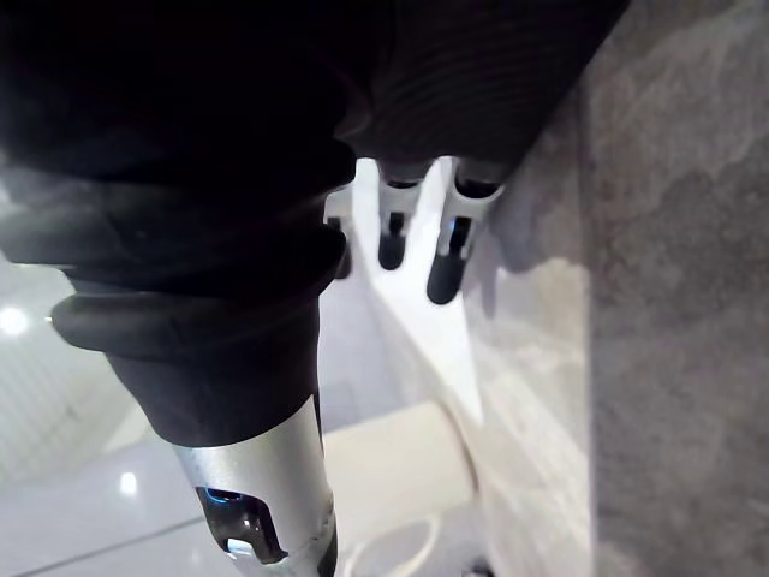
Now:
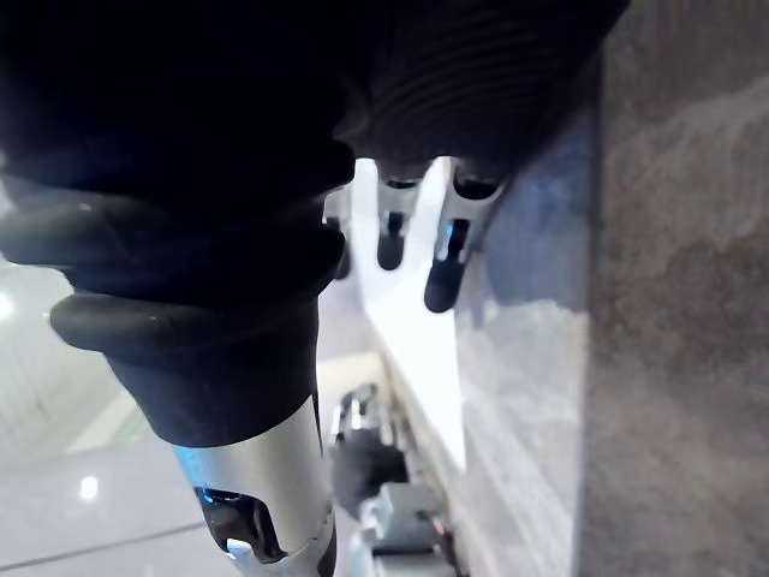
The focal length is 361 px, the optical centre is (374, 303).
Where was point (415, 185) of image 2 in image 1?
on the gripper
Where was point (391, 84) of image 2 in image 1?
on the gripper
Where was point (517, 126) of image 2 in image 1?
on the gripper
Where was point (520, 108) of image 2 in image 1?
on the gripper
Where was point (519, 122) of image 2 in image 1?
on the gripper
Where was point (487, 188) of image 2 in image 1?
on the gripper
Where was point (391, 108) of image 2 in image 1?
on the gripper
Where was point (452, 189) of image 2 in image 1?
on the gripper
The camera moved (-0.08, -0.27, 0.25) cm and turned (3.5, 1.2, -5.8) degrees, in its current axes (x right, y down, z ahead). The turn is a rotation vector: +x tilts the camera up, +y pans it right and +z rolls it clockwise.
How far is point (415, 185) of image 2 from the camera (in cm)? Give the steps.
Match in image 1: it moves with the camera, so can't triangulate
Depth: about 13.2 cm
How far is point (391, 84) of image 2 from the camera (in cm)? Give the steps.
Match in image 1: it moves with the camera, so can't triangulate
Depth: about 6.5 cm
